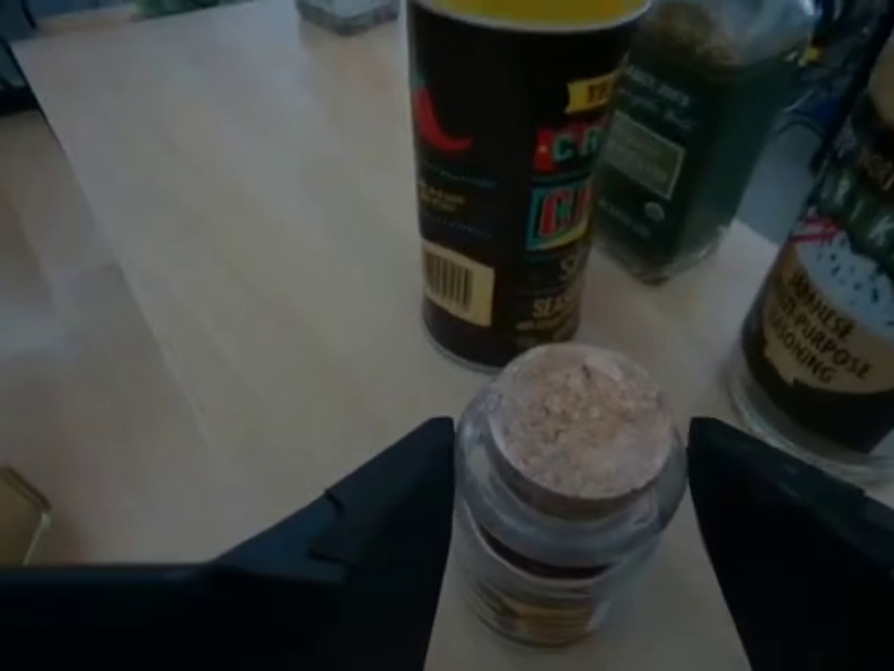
**Question:** Check whether the small cork-topped jar at pixel (567, 489) sits less than 10 mm away from the jaw tips.
1: Yes
2: No
**Answer:** 2: No

